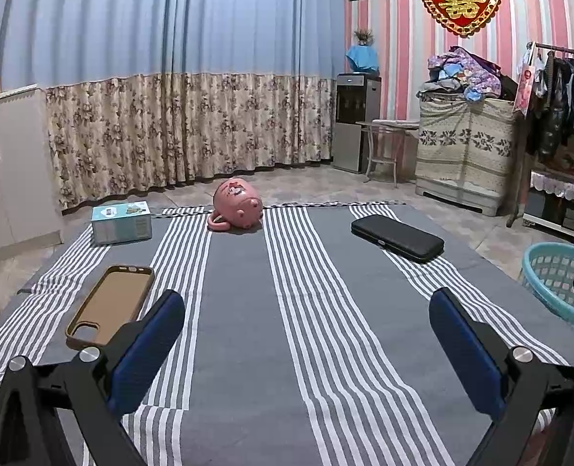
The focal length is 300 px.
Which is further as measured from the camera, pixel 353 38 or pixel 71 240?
pixel 353 38

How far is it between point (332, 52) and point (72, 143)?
8.887 ft

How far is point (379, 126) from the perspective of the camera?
256.7 cm

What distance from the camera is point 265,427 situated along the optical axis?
18.4cm

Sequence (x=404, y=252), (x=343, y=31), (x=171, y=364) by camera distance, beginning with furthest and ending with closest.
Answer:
(x=343, y=31) > (x=404, y=252) > (x=171, y=364)

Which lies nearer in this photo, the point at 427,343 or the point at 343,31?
the point at 427,343

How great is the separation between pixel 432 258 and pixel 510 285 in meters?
0.13

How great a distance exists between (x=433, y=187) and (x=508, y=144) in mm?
720

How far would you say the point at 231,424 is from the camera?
18.5cm

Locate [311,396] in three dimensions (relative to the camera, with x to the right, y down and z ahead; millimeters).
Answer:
(18, 134, 218)

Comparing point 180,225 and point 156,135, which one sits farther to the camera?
point 156,135

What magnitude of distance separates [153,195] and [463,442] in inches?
96.75

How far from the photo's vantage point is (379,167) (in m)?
2.83

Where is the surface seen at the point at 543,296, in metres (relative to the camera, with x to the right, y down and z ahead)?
(0.338, 0.095, 0.285)

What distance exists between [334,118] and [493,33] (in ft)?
6.25

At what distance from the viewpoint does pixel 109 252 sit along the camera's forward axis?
421mm

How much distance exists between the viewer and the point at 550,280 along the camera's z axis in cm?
40.3

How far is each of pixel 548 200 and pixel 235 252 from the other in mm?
2199

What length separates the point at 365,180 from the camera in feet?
8.72

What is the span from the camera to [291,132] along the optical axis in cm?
291.1

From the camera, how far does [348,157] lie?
9.813 feet

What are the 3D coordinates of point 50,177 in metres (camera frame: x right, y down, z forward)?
(-1.533, -0.313, 1.462)

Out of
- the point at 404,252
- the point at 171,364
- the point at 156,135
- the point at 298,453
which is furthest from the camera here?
the point at 156,135
